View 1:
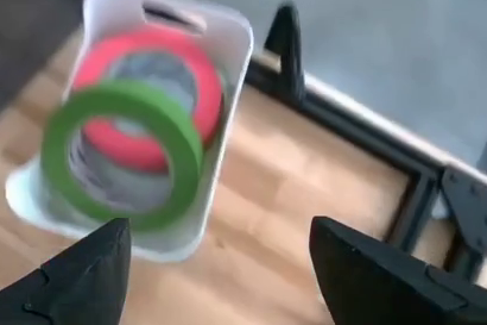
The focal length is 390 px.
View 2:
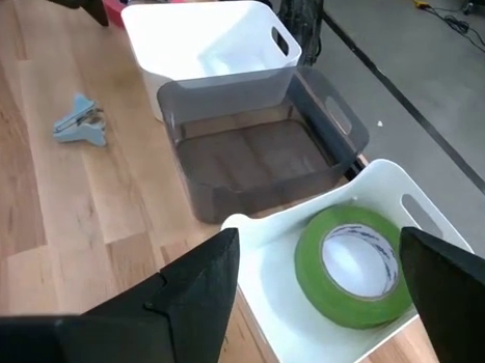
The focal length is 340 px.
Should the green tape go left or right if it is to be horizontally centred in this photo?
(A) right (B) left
B
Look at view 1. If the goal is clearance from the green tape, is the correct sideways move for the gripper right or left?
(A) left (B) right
B
